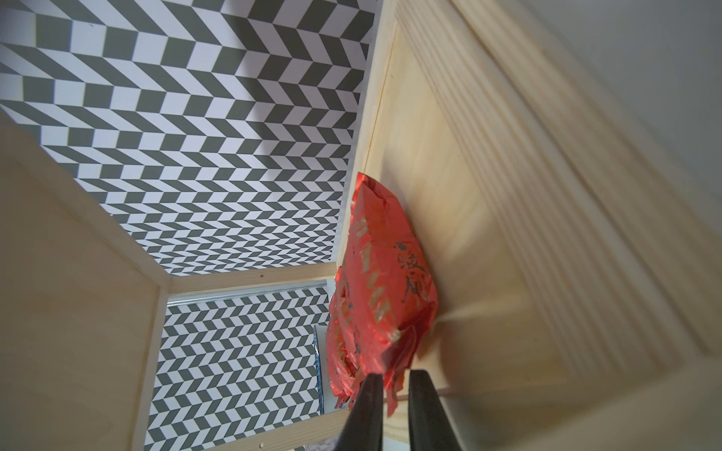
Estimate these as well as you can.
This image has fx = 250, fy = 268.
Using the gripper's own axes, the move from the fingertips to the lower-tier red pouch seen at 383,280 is 0.002 m to the right, 0.028 m up and 0.019 m forward.
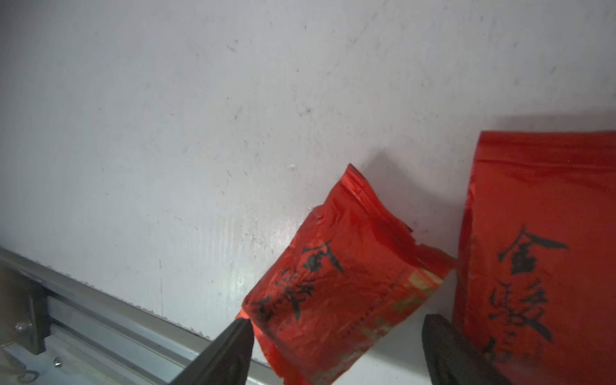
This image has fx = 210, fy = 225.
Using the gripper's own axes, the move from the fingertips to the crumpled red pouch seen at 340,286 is 0.007 m to the right, 0.026 m up and 0.005 m back.
